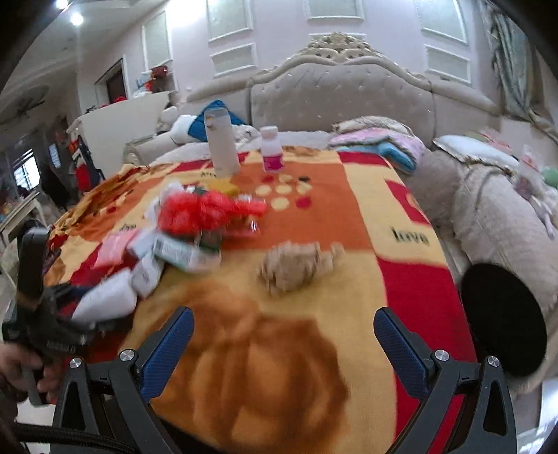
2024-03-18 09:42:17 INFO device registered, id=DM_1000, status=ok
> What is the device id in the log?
DM_1000
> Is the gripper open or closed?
It is open.
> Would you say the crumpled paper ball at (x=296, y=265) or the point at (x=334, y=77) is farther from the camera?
The point at (x=334, y=77).
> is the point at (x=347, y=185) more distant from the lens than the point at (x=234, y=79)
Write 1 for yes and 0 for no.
0
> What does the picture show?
A gripper reaches over a bed with a red, orange and yellow patterned cover, with a crumpled beige object in the middle and a pile of assorted items to the left.
